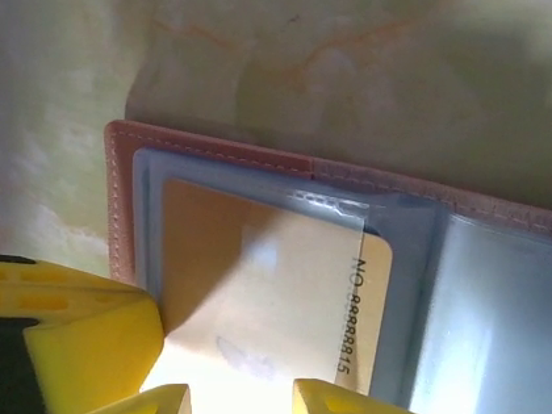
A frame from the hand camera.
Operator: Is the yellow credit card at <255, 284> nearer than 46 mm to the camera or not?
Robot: no
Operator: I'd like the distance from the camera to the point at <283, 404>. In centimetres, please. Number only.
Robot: 11.7
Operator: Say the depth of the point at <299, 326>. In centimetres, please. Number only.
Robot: 10.9
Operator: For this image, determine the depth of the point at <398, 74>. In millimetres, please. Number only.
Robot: 94
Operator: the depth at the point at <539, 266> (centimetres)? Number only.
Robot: 8.6
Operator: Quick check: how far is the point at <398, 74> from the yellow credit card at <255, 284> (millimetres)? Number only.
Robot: 52
